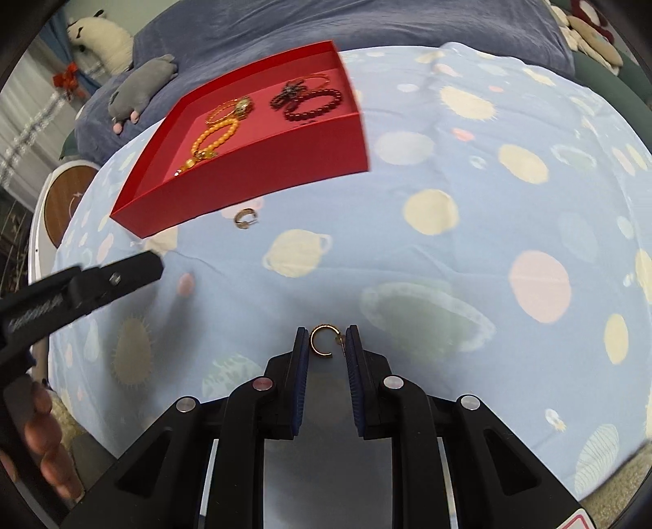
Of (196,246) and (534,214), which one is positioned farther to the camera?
(196,246)

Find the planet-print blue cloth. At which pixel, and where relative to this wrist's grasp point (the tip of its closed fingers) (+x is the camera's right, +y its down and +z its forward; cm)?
[448,265], offset (6.6, -4.2, 0.0)

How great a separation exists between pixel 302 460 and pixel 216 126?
0.35 meters

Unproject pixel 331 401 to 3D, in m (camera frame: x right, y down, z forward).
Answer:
(0.002, 0.065, 0.118)

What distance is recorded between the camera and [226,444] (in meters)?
0.05

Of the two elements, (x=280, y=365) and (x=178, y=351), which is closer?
(x=280, y=365)

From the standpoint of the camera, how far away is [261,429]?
63 mm

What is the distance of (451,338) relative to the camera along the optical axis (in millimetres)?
114

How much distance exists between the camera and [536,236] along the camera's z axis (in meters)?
0.12

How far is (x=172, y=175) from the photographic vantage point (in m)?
0.25

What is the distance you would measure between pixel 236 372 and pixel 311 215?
0.363 ft

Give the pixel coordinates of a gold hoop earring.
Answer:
(324,341)

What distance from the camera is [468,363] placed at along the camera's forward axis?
107mm

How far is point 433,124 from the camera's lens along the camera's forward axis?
17.6cm

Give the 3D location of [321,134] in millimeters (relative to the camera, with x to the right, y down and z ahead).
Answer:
(-3, -85, 137)

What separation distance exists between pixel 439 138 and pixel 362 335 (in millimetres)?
163

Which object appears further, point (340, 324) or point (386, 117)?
point (386, 117)

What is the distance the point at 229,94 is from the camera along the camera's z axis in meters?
0.28

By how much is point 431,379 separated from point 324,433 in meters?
0.06
